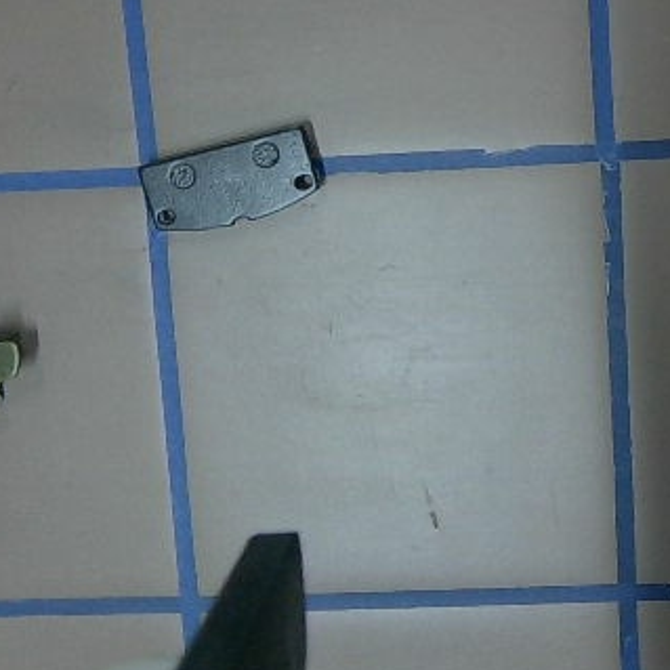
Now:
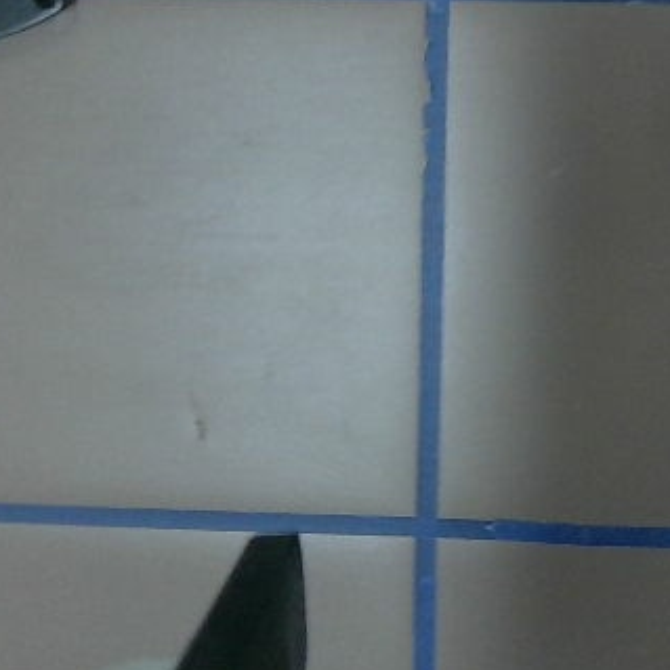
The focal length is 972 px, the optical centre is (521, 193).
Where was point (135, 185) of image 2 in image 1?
[375, 324]
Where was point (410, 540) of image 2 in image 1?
[614, 605]
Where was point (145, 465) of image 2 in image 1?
[387, 555]
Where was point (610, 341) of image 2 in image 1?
out of view
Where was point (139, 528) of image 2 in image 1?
[382, 610]
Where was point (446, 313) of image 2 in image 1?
[631, 411]
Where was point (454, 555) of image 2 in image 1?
[652, 615]
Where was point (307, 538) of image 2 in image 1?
[525, 609]
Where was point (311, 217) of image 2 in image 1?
[518, 339]
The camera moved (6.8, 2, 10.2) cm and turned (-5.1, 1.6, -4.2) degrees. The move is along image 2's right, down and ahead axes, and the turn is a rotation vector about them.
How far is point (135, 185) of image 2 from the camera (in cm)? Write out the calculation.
In image 1: (375, 324)
Lens distortion: small
With the camera's turn undone = (375, 324) rotated by (5.1, -1.6, 4.2) degrees = (342, 225)
Shift in x = 342 − 135 = 207 px
Pixels from centre = 342 − 521 = -179 px
Depth = (focal length × move right − pixels from centre × move ahead) / shift = (972 × 6.8 − (-179) × 10.2) / 207 = (6609.6 − (-1825.8)) / 207 = 8435.4 / 207 = 40.8 cm
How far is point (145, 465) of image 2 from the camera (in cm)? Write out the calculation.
In image 1: (387, 555)
Lens distortion: small
With the camera's turn undone = (387, 555) rotated by (5.1, -1.6, 4.2) degrees = (341, 449)
Shift in x = 341 − 145 = 196 px
Pixels from centre = 341 − 521 = -180 px
Depth = (focal length × move right − pixels from centre × move ahead) / shift = (972 × 6.8 − (-180) × 10.2) / 196 = (6609.6 − (-1836)) / 196 = 8445.6 / 196 = 43.1 cm
